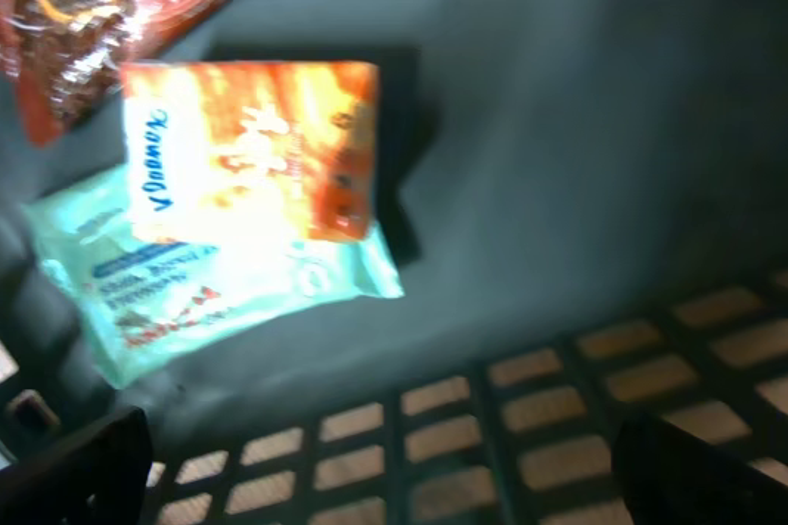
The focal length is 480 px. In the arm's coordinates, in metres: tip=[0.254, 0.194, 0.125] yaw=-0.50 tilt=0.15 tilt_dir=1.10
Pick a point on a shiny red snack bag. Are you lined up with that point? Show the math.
Shiny red snack bag: at (58, 43)
Where the gripper would land: (377, 285)
Error right in the image ≈ -0.109 m
Error up in the image ≈ 0.082 m
Image right, in the arm's axes = (cos(yaw), sin(yaw)) = (cos(-0.50), sin(-0.50)) = (0.878, -0.479)
Image up, in the arm's axes = (-sin(yaw), cos(yaw)) = (0.479, 0.878)
Move = error right · image right + error up · image up = -0.109 · (0.878, -0.479) + 0.082 · (0.479, 0.878) = (-0.056, 0.124) m
Goal = tip + move = (0.254, 0.194) + (-0.056, 0.124) = (0.198, 0.318) m
Distance to move = √((-0.056)² + 0.124²) = 0.136 m
Lined up (within 0.02 m)? 0.136 ≥ 0.02, so no
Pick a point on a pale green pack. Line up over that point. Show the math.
Pale green pack: at (166, 297)
Where the gripper would land: (377, 285)
Error right in the image ≈ -0.079 m
Error up in the image ≈ -0.006 m
Image right, in the arm's axes = (cos(yaw), sin(yaw)) = (cos(-0.50), sin(-0.50)) = (0.878, -0.479)
Image up, in the arm's axes = (-sin(yaw), cos(yaw)) = (0.479, 0.878)
Move = error right · image right + error up · image up = -0.079 · (0.878, -0.479) + (-0.006) · (0.479, 0.878) = (-0.072, 0.033) m
Goal = tip + move = (0.254, 0.194) + (-0.072, 0.033) = (0.182, 0.227) m
Distance to move = √((-0.072)² + 0.033²) = 0.079 m
Lined up to begin with (within 0.02 m)? 0.079 ≥ 0.02, so no
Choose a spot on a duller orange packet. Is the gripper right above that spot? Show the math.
Duller orange packet: at (251, 131)
Where the gripper would land: (377, 285)
Error right in the image ≈ -0.037 m
Error up in the image ≈ 0.055 m
Image right, in the arm's axes = (cos(yaw), sin(yaw)) = (cos(-0.50), sin(-0.50)) = (0.878, -0.479)
Image up, in the arm's axes = (-sin(yaw), cos(yaw)) = (0.479, 0.878)
Move = error right · image right + error up · image up = -0.037 · (0.878, -0.479) + 0.055 · (0.479, 0.878) = (-0.006, 0.066) m
Goal = tip + move = (0.254, 0.194) + (-0.006, 0.066) = (0.248, 0.260) m
Distance to move = √((-0.006)² + 0.066²) = 0.066 m
Lined up (within 0.02 m)? 0.066 ≥ 0.02, so no
